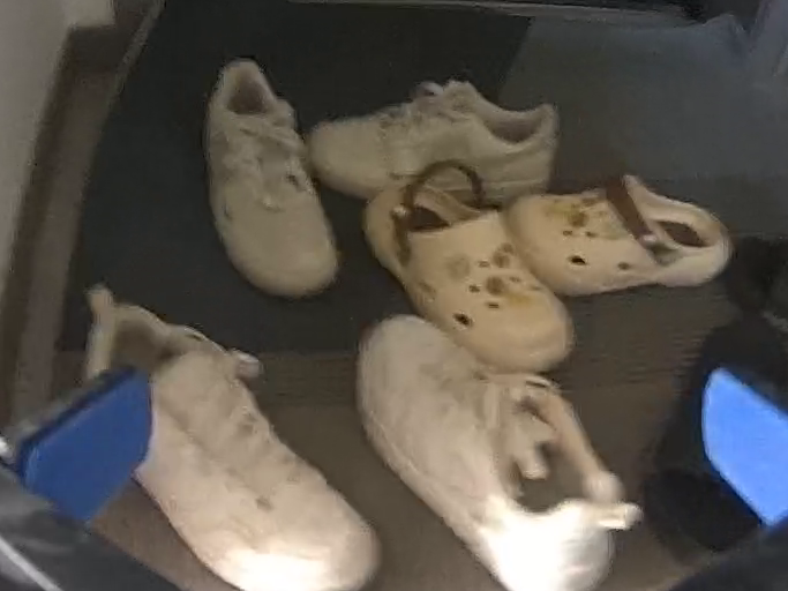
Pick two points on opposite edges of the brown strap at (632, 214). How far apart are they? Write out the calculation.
Actual size ≈ 10.8 cm
Edge pixels: (607, 180), (669, 262)
Apparent size = √((669 - 607)² + (262 - 180)²) = 103 px
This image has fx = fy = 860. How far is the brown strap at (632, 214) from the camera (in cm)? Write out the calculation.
Distance from the camera = focal length · actual size / apparent size = 860 · 10.8 / 103 = 90.2 cm
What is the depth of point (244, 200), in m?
0.85
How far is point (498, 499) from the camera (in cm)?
59.0
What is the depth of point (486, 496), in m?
0.60
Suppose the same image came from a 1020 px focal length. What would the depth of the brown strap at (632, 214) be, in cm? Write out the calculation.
Distance from the camera = focal length · actual size / apparent size = 1020 · 10.8 / 103 = 107.0 cm
